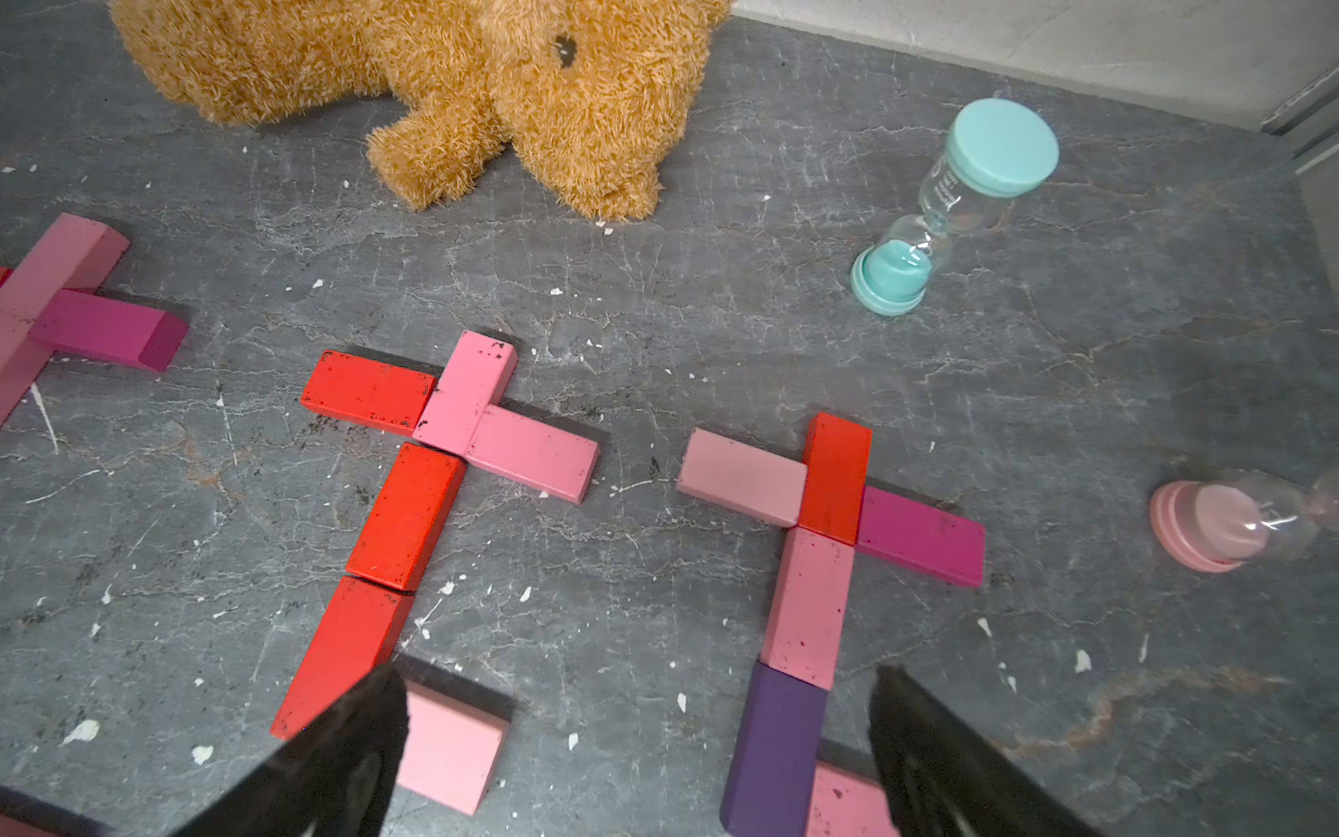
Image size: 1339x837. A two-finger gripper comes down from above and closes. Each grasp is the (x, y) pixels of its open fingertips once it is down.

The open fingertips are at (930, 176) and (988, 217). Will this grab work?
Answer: No

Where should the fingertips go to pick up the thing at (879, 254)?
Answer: [[902, 156], [1019, 239]]

